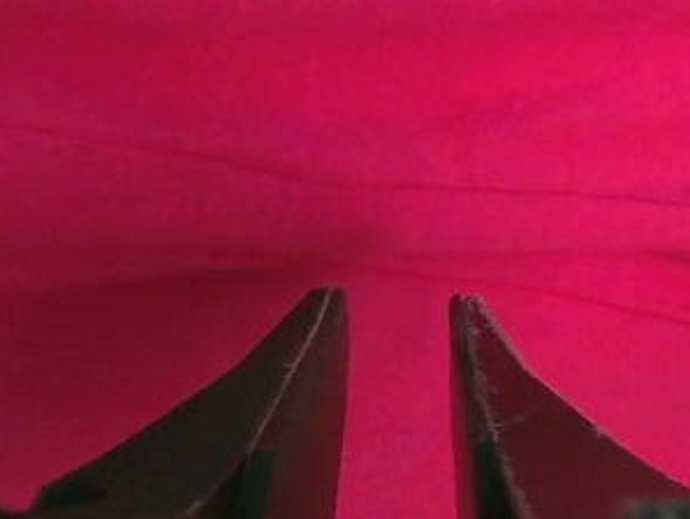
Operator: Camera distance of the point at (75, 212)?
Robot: 5.8 in
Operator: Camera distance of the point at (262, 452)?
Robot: 3.5 in
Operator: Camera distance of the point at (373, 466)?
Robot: 7.5 in
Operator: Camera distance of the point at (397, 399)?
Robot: 7.4 in
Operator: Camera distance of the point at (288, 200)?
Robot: 6.4 in
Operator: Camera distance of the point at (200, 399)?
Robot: 4.0 in
